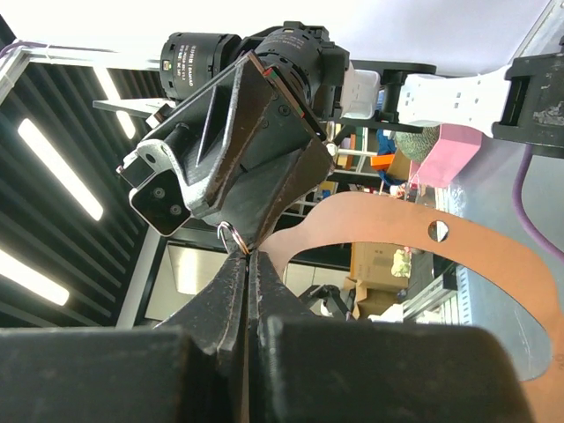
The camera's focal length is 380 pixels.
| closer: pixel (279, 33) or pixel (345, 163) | pixel (279, 33) |
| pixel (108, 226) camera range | 349.7 cm |
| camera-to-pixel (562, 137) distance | 29.3 cm |
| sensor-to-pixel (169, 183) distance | 27.0 cm |
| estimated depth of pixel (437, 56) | 65.2 cm |
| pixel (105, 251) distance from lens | 347.2 cm |
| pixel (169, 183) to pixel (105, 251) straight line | 360.5 cm |
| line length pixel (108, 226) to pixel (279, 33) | 363.1 cm |
